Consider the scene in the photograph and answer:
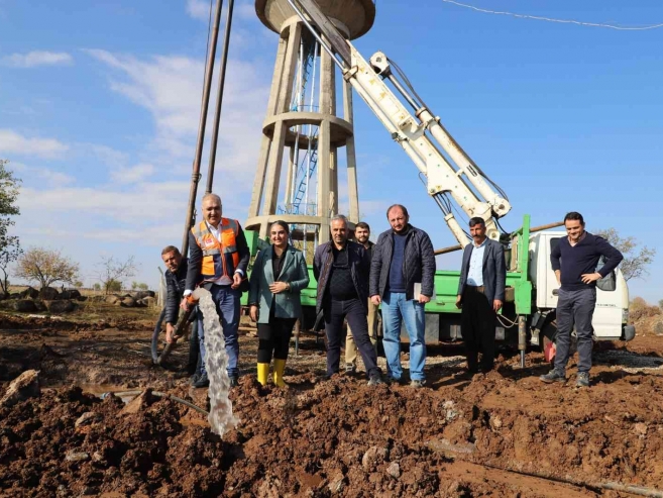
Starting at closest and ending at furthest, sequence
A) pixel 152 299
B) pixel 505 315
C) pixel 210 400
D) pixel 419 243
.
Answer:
pixel 210 400 → pixel 419 243 → pixel 505 315 → pixel 152 299

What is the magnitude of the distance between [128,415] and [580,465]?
3080mm

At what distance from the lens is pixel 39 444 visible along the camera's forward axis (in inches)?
127

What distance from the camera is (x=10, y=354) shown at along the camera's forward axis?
6.73 meters

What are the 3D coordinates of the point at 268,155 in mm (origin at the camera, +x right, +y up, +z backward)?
(-1888, 2839, -16273)

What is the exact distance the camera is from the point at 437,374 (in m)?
6.78

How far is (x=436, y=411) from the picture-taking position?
411 centimetres

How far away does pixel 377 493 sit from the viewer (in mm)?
2817

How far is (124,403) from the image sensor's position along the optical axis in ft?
14.1

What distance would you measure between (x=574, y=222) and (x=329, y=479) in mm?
3874

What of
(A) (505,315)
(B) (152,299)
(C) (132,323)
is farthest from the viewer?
(B) (152,299)

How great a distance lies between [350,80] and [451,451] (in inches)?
368

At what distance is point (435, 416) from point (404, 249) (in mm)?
1848

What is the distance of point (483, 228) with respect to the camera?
6288mm

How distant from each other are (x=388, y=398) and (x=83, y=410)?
2.25 meters

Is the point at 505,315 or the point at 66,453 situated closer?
the point at 66,453

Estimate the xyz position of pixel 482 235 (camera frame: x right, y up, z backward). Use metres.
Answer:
(1.79, 0.15, -6.30)

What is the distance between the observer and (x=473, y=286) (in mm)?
6272

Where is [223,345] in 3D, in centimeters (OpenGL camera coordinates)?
(-102, -92, -511)

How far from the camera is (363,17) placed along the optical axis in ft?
56.3

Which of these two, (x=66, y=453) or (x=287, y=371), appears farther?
(x=287, y=371)

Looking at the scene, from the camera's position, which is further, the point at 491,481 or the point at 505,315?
the point at 505,315

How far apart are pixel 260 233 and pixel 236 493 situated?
39.7 ft
